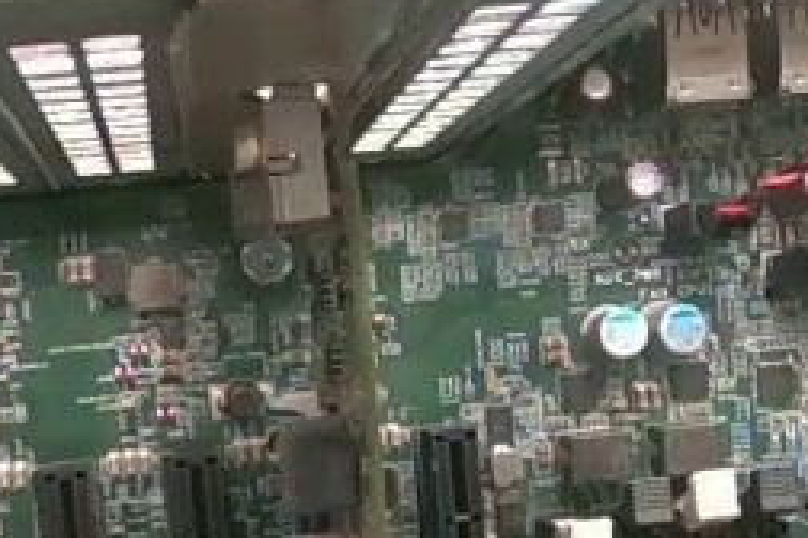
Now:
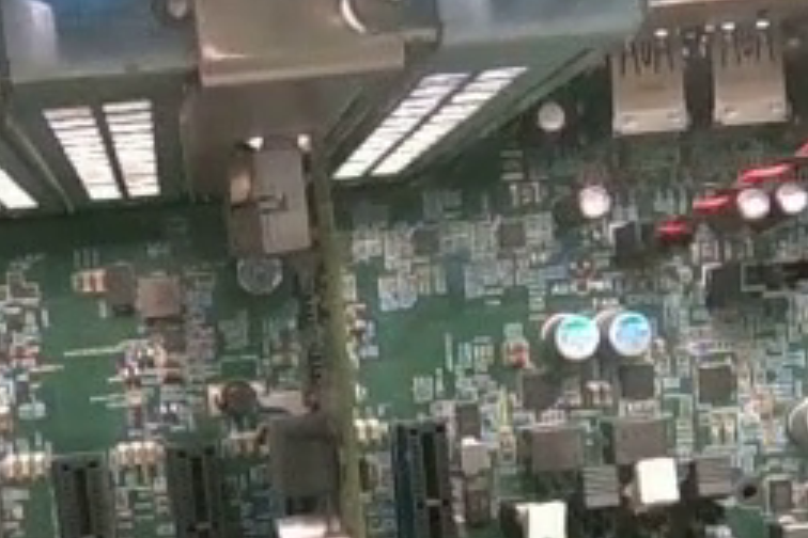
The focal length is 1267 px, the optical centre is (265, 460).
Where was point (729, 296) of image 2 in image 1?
[792, 286]
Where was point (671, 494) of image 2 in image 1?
[731, 509]
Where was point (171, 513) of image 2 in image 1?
[168, 529]
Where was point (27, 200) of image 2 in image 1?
[4, 174]
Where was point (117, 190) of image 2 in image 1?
[106, 163]
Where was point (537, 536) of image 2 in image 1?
out of view
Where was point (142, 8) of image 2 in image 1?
out of view
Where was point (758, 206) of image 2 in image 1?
out of view
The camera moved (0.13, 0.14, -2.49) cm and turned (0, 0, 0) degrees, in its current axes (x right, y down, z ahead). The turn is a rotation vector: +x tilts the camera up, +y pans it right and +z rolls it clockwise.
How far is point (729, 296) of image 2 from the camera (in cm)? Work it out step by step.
Same point in image 1: (792, 286)
Lens distortion: small
With the camera's turn undone = (792, 286) rotated by (0, 0, 0) degrees = (792, 286)
Disparity in x = 792 - 729 = 63 px
Pixels from centre = 792 - 265 = 527 px
Depth = (focal length · move right - pixels from centre · move ahead) / disparity = (1267 · 0.13 - 527 · (-2.49)) / 63 = (164.71 - (-1312.23)) / 63 = 1476.94 / 63 = 23.4 cm
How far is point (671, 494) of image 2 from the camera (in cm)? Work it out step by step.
Same point in image 1: (731, 509)
Lens distortion: small
With the camera's turn undone = (731, 509) rotated by (0, 0, 0) degrees = (731, 509)
Disparity in x = 731 - 671 = 60 px
Pixels from centre = 731 - 265 = 466 px
Depth = (focal length · move right - pixels from centre · move ahead) / disparity = (1267 · 0.13 - 466 · (-2.49)) / 60 = (164.71 - (-1160.34)) / 60 = 1325.05 / 60 = 22.1 cm
